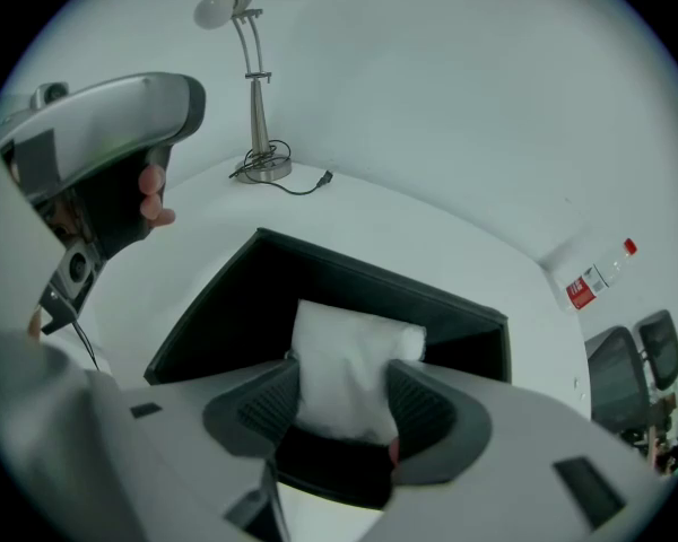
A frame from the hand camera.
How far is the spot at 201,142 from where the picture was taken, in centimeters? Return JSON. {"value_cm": 39.3}
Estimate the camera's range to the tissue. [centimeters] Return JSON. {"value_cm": 9.9}
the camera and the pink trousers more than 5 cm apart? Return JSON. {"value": null}
